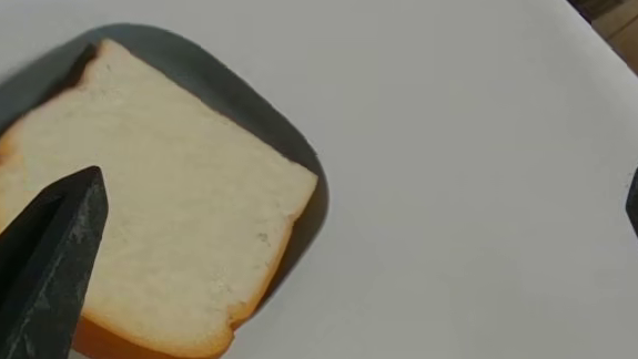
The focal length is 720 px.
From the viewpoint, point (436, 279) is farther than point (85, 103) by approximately 9.7 centimeters.
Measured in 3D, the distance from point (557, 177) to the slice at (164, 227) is 31.5 centimeters.
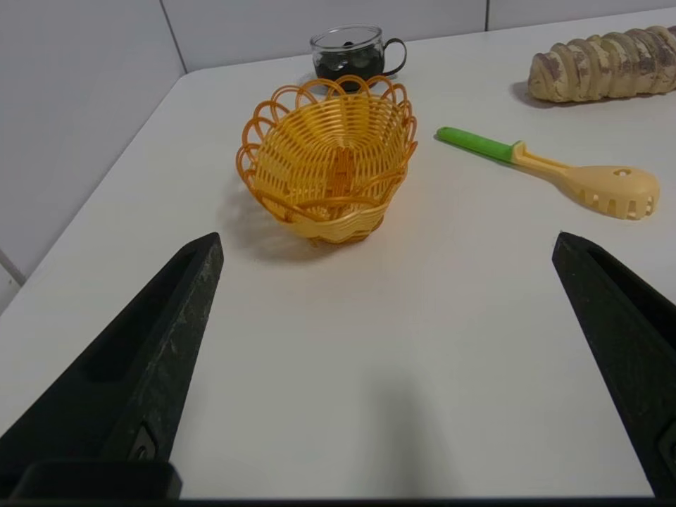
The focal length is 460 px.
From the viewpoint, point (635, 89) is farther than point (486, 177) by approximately 4.9 centimeters.
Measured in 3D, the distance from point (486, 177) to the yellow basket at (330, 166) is 11.6 centimeters.
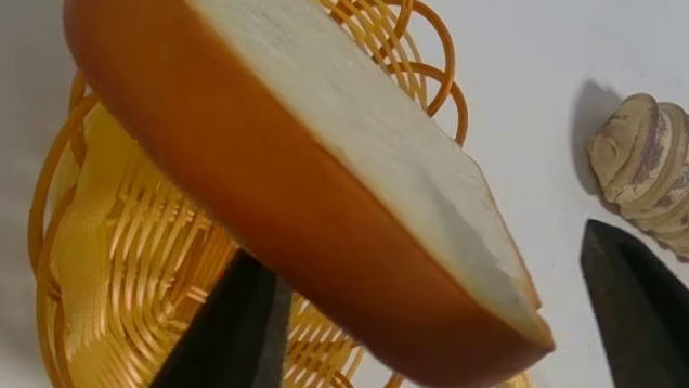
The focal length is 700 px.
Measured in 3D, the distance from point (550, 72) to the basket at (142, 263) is 25.0 centimeters.
